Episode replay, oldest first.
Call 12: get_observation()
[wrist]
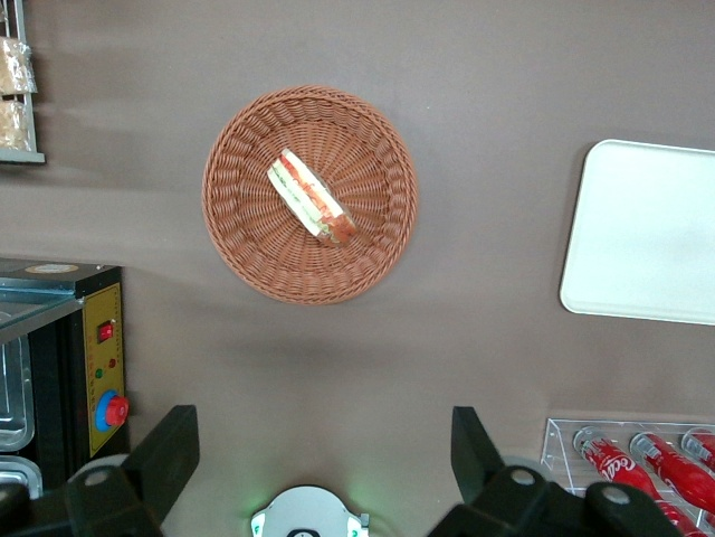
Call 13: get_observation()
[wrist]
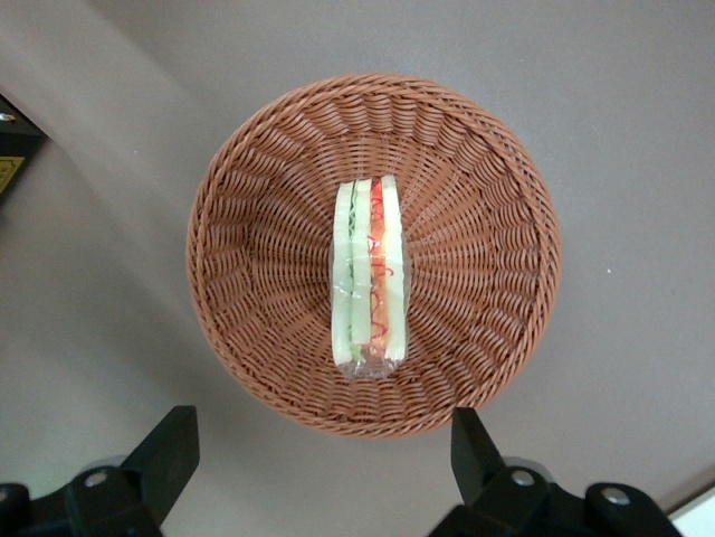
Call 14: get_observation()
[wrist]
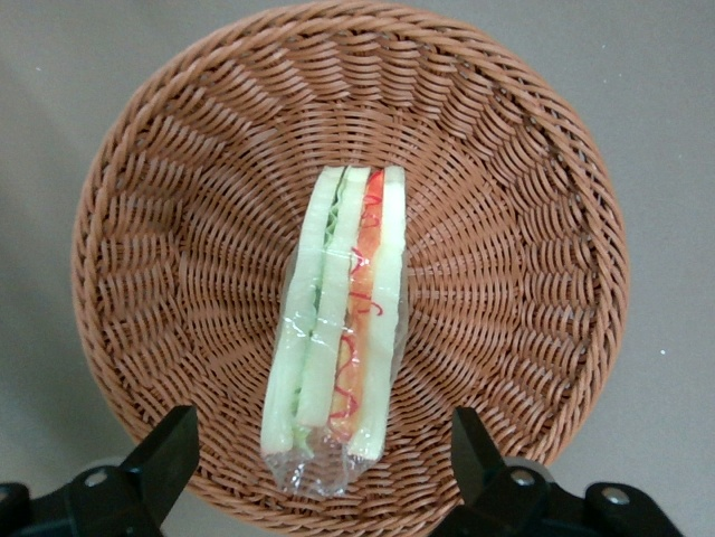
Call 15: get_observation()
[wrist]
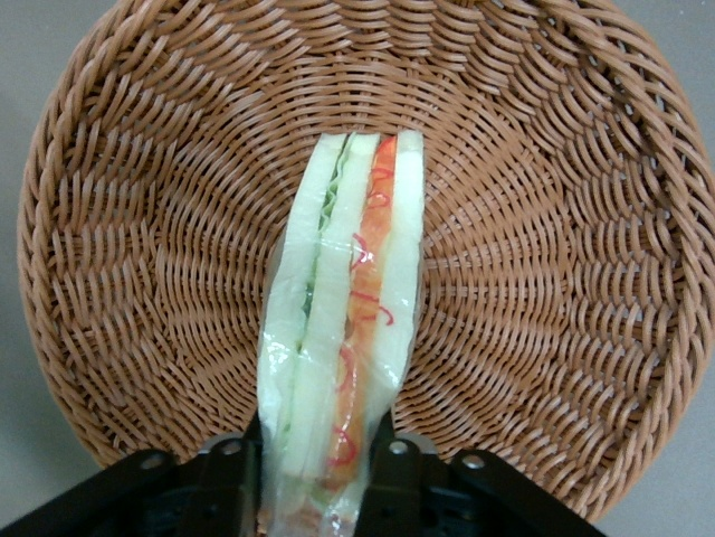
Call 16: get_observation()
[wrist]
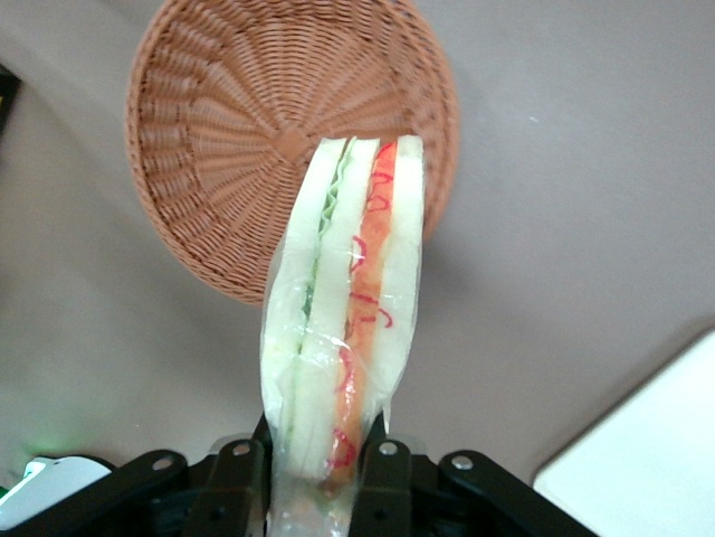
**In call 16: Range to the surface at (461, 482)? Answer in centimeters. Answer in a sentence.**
I'd say 10.1 centimeters.

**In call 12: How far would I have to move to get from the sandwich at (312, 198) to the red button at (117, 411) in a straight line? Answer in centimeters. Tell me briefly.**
Straight line: 42.3 centimeters.

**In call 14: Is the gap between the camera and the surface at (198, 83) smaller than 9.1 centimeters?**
no

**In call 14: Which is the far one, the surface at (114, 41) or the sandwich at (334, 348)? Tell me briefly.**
The surface at (114, 41), by depth.

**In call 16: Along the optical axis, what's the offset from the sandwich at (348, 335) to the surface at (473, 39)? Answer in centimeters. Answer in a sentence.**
Depth difference is 22.7 centimeters.

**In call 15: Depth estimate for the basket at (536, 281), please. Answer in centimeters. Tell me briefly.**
Roughly 21.2 centimeters.

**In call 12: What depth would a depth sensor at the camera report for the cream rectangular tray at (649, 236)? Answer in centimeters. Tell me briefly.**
Around 66.9 centimeters.

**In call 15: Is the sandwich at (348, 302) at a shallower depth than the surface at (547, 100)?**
yes

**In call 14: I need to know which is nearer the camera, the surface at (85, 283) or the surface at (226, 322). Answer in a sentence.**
The surface at (85, 283) is nearer the lens.

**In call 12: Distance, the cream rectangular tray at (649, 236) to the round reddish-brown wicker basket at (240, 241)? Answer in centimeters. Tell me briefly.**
Best guess: 62.4 centimeters.

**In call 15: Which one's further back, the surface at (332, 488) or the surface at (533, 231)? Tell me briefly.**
Probably the surface at (533, 231).

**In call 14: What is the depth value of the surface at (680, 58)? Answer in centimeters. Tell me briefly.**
24.9 centimeters from the camera.

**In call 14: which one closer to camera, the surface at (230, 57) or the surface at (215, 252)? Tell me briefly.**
The surface at (230, 57), by the look of it.

